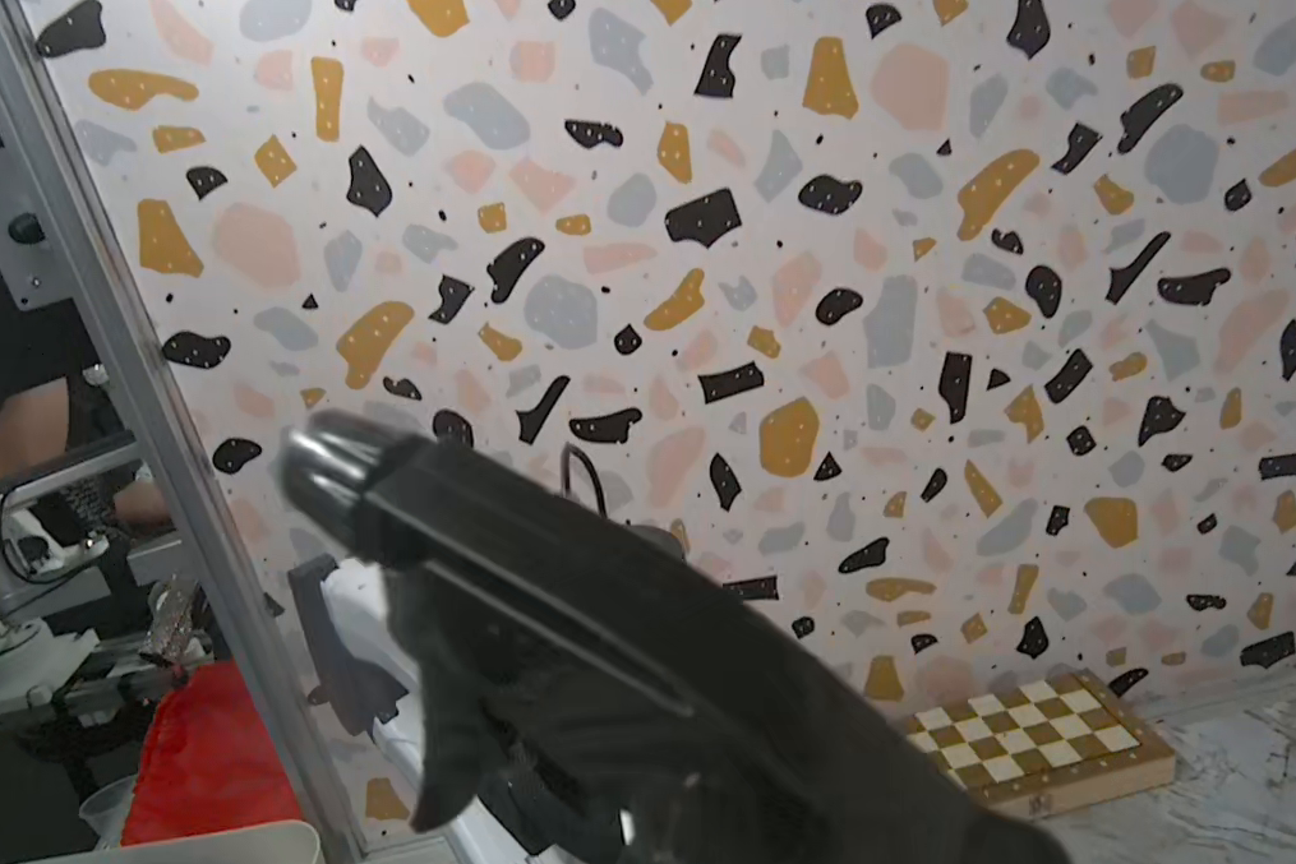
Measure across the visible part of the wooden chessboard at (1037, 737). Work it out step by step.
Actual size ≈ 11.9 cm
Endpoints: (1024, 686), (1058, 811)
Size in the image = √((1058 - 1024)² + (811 - 686)²) = 130 px
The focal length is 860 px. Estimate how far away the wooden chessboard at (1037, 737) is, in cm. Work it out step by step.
Depth = focal length · actual size / size in the image = 860 · 11.9 / 130 = 78.7 cm
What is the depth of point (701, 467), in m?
0.742
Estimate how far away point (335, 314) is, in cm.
65.7
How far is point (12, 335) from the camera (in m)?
0.711
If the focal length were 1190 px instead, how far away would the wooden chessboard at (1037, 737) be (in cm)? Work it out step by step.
Depth = focal length · actual size / size in the image = 1190 · 11.9 / 130 = 108.9 cm
